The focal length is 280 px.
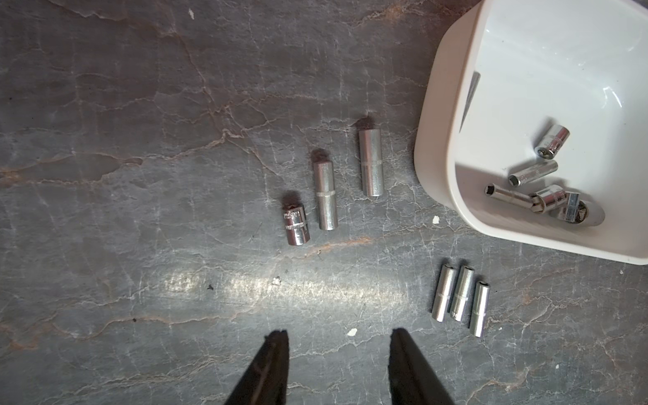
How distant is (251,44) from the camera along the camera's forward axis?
0.188 m

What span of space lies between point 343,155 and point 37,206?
7.79 inches

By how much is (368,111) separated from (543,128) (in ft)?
0.569

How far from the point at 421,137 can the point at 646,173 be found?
0.233 meters

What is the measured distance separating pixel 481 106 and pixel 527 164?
0.239ft

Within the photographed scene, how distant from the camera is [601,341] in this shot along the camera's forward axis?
31.7 centimetres

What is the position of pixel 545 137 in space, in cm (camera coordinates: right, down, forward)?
(20.3, -5.6, 24.1)

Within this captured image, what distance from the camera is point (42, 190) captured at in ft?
0.590

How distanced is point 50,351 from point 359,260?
217 millimetres

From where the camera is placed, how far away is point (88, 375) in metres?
0.205

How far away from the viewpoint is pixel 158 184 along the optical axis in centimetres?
19.2

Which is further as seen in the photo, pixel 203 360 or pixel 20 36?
pixel 203 360

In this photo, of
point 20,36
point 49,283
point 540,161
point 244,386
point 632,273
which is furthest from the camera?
point 632,273

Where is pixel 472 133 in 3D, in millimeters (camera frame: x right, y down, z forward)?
(128, -56, 231)

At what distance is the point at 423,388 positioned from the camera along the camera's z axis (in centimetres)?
6.9

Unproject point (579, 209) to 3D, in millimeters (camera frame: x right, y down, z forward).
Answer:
(242, 6, 252)

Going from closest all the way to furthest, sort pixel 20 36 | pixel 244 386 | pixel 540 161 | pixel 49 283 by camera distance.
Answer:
pixel 244 386 → pixel 20 36 → pixel 49 283 → pixel 540 161

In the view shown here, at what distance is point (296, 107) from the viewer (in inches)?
7.91

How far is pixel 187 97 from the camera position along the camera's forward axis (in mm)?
186

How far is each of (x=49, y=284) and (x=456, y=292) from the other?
1.001ft

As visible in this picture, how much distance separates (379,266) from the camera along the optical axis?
238 millimetres

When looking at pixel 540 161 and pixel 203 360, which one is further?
pixel 540 161
